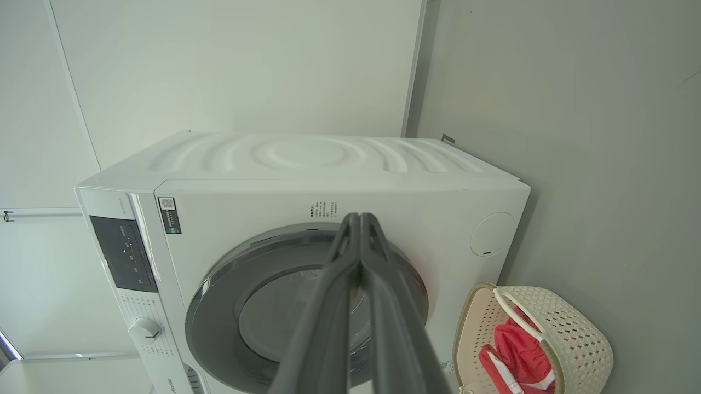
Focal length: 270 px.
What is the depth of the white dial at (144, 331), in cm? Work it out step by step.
Actual span ~ 4.8 cm
Opposite edges: (134, 321), (154, 341)
Span in the image = sqrt((154 - 134)**2 + (341 - 321)**2) = 28 px
Depth = focal length * actual span / span in the image = 270 * 4.8 / 28 = 46.3 cm
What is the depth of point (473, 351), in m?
0.55
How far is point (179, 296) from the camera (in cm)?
41.7
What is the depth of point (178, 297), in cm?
41.7
